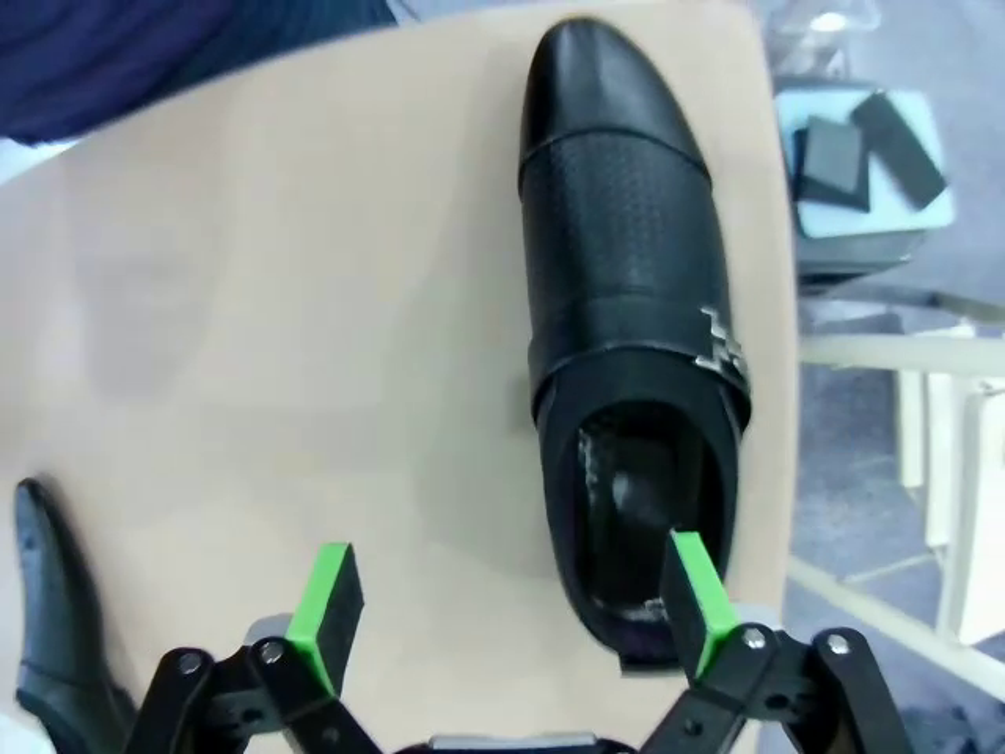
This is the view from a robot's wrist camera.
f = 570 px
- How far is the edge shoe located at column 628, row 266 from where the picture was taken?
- Looks like 19.1 centimeters.
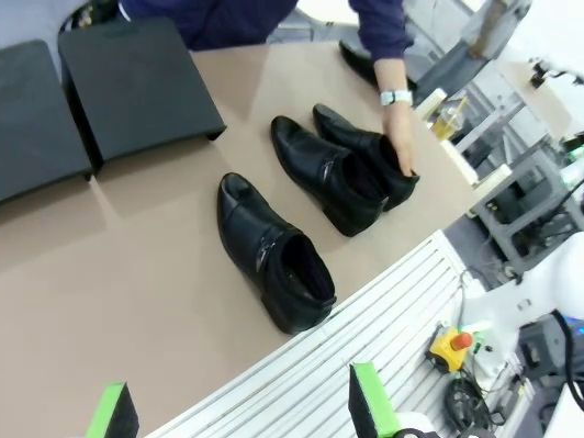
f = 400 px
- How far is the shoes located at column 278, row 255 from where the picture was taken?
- Looks like 52.2 centimeters.
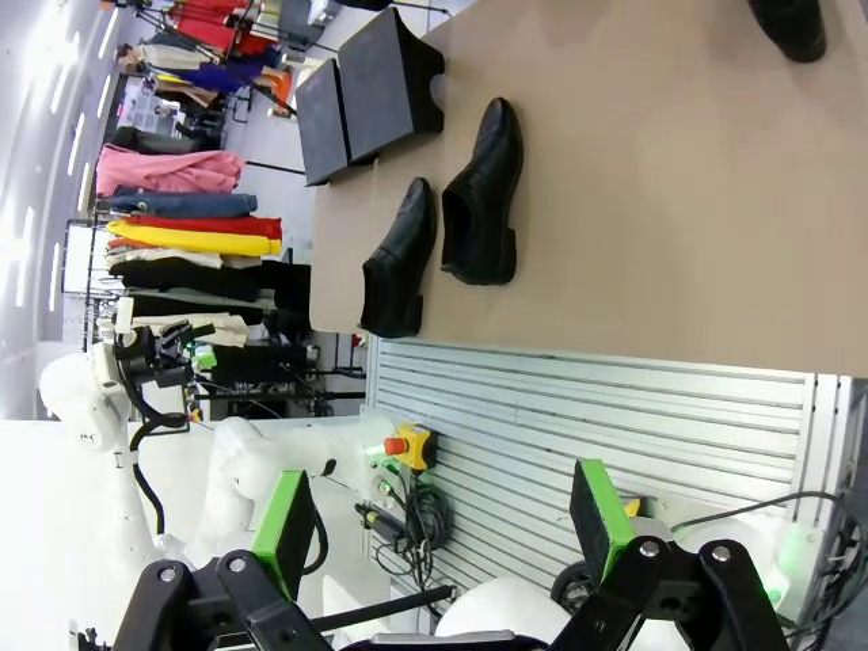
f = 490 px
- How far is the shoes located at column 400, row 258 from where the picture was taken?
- Looks like 78.6 centimeters.
